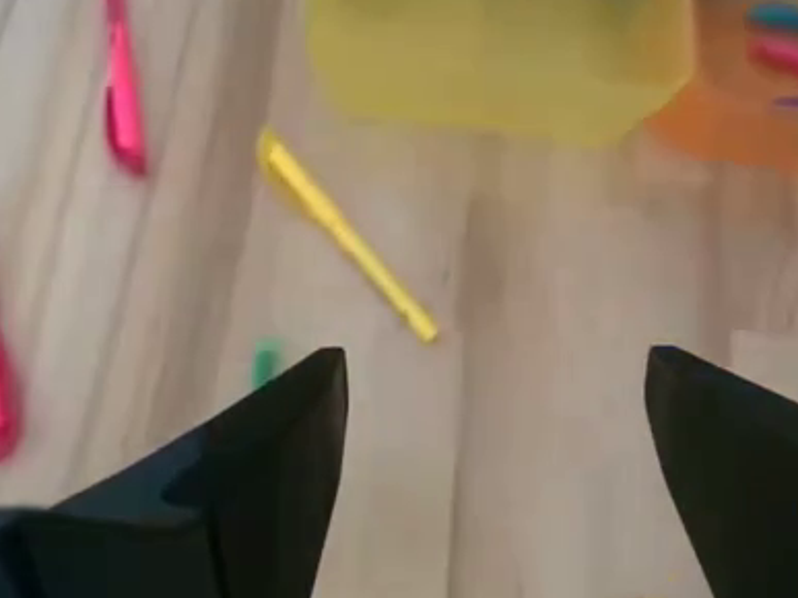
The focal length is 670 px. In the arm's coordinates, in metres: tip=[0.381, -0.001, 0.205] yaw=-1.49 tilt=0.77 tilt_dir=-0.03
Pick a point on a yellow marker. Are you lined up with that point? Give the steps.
Yellow marker: pixel (279, 163)
Going straight down, the gripper lands at: (421, 495)
Error right in the picture ≈ -0.075 m
Error up in the picture ≈ 0.156 m
Picture right, in the arm's axes = (cos(yaw), sin(yaw)) = (cos(-1.49), sin(-1.49)) = (0.081, -0.997)
Picture up, in the arm's axes = (-sin(yaw), cos(yaw)) = (0.997, 0.081)
Move = error right × picture right + error up × picture up = -0.075 × (0.081, -0.997) + 0.156 × (0.997, 0.081) = (0.149, 0.087) m
New position = tip + move = (0.381, -0.001) + (0.149, 0.087) = (0.530, 0.086) m
Length of the move = √(0.149² + 0.087²) = 0.173 m
Lined up (within 0.02 m)? 0.173 ≥ 0.02, so no
